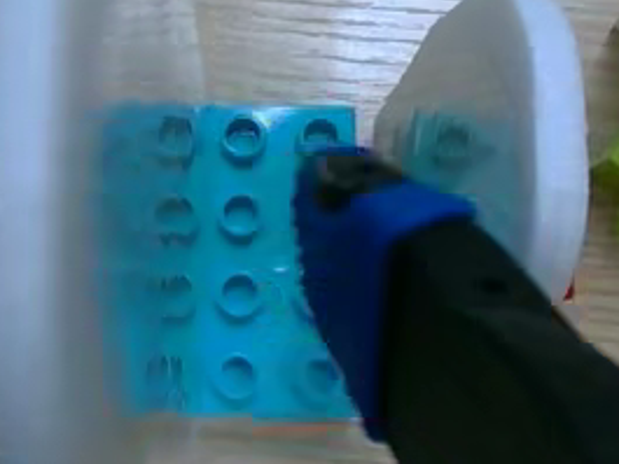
Question: I'd like the distance from the camera to point (5, 152).
Answer: 8.1 cm

Question: What is the distance between the camera and point (61, 269)?
Answer: 8.4 cm

Question: closer one? point (508, 71) / point (477, 315)
Answer: point (477, 315)

